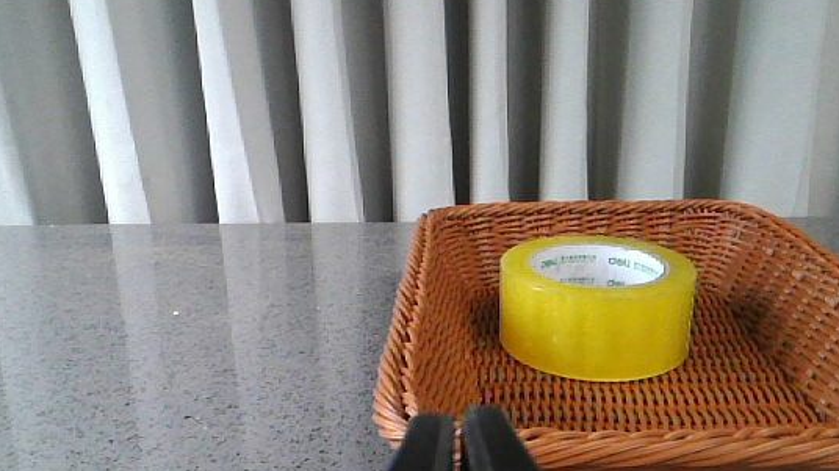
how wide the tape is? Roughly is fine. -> 11 centimeters
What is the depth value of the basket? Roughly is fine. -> 26 centimeters
